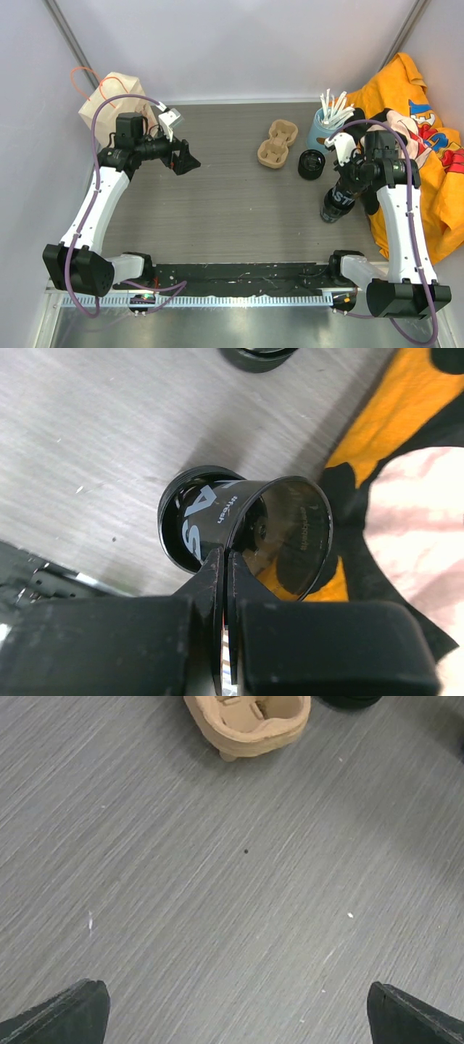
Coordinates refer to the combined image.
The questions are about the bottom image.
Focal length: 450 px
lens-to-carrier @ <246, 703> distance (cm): 44.8
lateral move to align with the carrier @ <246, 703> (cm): right: 0.6
